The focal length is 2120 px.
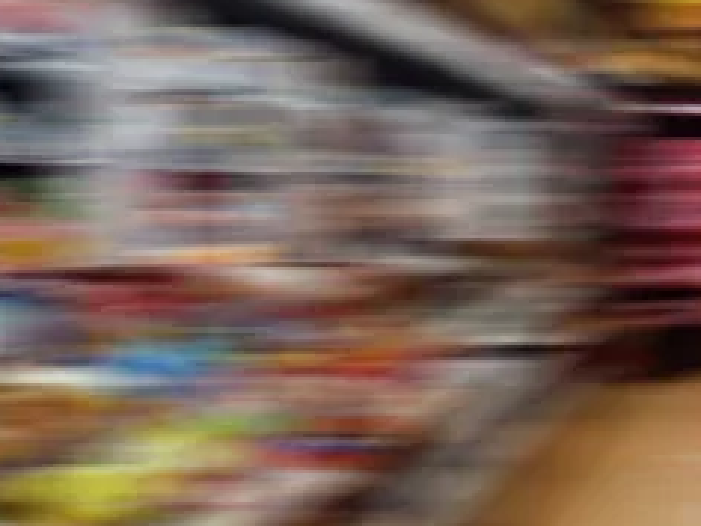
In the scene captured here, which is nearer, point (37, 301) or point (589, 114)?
point (37, 301)

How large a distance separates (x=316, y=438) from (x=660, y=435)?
3.82 m

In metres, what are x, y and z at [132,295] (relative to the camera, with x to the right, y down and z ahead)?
(-0.35, 0.05, 3.43)

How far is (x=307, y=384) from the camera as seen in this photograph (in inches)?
175

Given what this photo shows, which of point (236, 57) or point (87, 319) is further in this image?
point (236, 57)

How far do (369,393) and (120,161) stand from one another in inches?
69.4

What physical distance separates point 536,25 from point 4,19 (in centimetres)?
464

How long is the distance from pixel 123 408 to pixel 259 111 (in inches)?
39.9

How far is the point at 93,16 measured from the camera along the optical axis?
327 cm

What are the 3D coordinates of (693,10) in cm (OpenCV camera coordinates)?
(183, -135, 1156)

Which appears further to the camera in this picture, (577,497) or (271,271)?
(577,497)

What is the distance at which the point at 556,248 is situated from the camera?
8363 mm

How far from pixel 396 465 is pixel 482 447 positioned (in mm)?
1068

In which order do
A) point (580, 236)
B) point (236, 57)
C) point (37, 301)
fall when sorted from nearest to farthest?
point (37, 301) → point (236, 57) → point (580, 236)

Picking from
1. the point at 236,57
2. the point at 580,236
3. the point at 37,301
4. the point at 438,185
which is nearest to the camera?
the point at 37,301

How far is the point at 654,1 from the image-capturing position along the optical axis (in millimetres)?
11797

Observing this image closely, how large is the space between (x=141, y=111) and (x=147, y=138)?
45mm

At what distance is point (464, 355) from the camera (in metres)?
6.44

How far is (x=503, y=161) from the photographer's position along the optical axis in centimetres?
733

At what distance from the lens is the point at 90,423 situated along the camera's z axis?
3.19 m

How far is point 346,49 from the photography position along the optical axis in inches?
198

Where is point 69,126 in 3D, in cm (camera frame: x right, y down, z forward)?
(-43, -21, 325)

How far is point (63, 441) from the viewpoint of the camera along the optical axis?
121 inches
